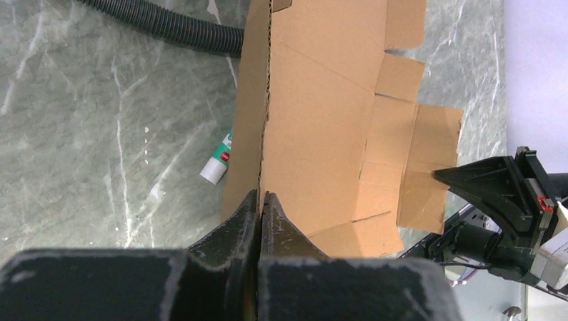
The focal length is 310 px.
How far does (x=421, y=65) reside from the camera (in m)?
0.425

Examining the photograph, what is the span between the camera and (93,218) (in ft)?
0.876

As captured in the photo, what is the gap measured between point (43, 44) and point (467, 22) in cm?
61.8

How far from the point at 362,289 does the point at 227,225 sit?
0.238 ft

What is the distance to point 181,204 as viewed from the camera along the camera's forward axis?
308mm

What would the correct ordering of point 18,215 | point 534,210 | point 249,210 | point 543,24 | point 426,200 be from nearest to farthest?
point 249,210 < point 18,215 < point 534,210 < point 426,200 < point 543,24

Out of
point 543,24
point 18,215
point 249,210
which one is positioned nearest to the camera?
point 249,210

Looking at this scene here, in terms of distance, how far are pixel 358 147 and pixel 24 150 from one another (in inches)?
14.01

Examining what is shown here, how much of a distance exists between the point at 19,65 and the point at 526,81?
33.32 inches

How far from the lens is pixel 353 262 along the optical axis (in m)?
0.034

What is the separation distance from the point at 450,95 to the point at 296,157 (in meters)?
0.374

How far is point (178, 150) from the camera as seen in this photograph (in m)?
0.301

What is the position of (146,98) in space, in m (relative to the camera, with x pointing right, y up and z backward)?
(-0.126, 0.057, -0.278)

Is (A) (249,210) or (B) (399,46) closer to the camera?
(A) (249,210)

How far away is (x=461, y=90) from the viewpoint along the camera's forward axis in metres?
0.562

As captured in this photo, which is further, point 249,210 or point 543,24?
point 543,24

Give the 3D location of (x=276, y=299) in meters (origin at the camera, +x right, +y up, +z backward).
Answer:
(-0.001, -0.014, -0.031)

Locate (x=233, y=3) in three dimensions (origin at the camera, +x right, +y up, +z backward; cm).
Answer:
(-5.2, 16.0, -31.2)

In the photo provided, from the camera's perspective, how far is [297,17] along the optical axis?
306 mm

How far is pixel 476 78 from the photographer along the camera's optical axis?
23.05 inches

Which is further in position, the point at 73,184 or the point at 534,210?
the point at 534,210

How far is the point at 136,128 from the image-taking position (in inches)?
10.93

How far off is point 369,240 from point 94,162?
0.345 m
